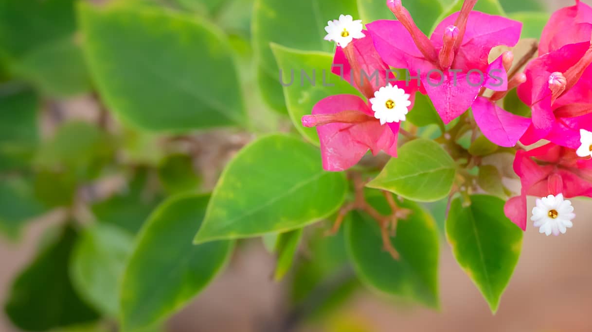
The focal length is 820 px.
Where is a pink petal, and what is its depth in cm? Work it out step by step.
Location: (479, 37)
Edge pixels: (436, 46), (521, 28)
Apparent size = √((521 - 436)² + (46 - 28)²) = 87 px
True size ≈ 2.0 cm
Distance from the camera = focal length · true size / apparent size = 820 · 2.0 / 87 = 18.9 cm
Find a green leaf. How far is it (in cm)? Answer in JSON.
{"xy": [297, 0], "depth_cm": 23.6}
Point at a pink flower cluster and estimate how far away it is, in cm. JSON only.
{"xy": [552, 88], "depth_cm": 17.4}
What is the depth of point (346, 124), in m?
0.185
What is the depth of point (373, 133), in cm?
18.4
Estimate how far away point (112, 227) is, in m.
0.323
